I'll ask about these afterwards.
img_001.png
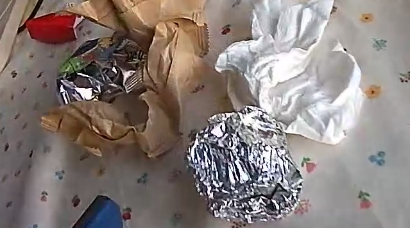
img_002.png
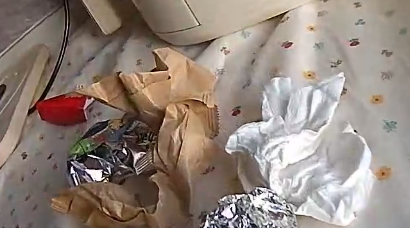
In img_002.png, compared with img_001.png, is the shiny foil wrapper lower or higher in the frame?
Lower
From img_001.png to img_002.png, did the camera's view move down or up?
Up
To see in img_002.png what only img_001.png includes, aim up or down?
Down
